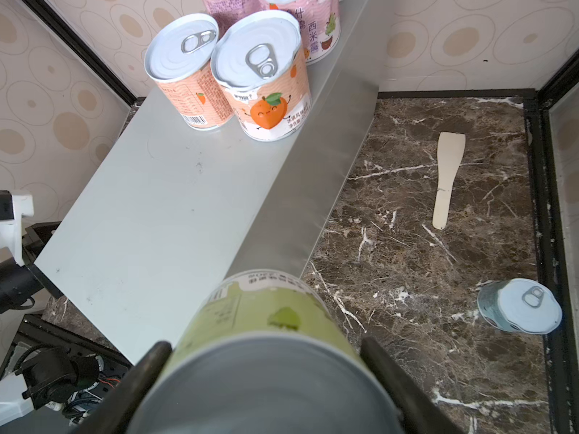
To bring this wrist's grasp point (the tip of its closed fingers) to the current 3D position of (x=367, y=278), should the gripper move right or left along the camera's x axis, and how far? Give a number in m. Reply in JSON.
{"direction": "right", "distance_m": 0.165}

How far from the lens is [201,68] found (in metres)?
0.198

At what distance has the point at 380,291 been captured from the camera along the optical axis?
50.1 centimetres

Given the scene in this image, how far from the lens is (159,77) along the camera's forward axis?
20.4 cm

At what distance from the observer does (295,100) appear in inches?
8.06

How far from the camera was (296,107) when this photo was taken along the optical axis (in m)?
0.213

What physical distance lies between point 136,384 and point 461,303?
1.796 feet

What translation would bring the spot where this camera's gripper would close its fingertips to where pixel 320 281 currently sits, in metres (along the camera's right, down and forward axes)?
(0.074, 0.078, 0.431)

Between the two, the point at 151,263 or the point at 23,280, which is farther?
the point at 23,280

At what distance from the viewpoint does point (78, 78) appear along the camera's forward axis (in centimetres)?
69.9

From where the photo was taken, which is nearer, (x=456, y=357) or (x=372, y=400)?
(x=372, y=400)

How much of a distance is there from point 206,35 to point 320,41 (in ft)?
0.349

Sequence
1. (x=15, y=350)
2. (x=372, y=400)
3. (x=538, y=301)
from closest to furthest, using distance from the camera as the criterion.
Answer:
(x=372, y=400) → (x=538, y=301) → (x=15, y=350)

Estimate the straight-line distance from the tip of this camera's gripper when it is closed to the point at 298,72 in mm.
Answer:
182

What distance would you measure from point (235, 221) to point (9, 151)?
0.782 meters

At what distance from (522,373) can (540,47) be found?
568mm

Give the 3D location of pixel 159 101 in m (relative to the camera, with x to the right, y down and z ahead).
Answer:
(-0.161, -0.133, 0.283)

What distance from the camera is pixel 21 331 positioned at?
0.614m

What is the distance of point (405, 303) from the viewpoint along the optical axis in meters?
0.488

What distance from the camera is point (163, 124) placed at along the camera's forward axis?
269 mm

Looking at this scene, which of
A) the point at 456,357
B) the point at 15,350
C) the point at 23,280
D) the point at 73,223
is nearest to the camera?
the point at 73,223

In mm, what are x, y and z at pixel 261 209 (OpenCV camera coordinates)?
(-26, -6, 214)

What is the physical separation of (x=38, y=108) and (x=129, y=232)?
0.723m

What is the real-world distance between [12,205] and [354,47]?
1.490ft

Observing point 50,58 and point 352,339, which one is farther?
point 50,58

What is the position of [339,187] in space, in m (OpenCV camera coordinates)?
(0.108, -0.062, 0.553)

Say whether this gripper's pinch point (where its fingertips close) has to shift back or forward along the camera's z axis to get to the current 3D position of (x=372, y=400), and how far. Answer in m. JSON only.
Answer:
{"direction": "back", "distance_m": 0.019}
